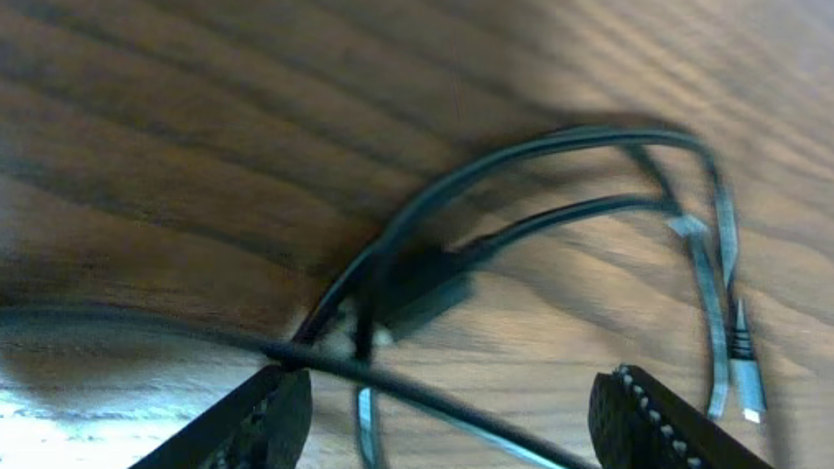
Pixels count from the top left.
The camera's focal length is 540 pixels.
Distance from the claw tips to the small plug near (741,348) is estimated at 150 mm.
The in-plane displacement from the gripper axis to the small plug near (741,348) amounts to 107 mm right and 62 mm down.
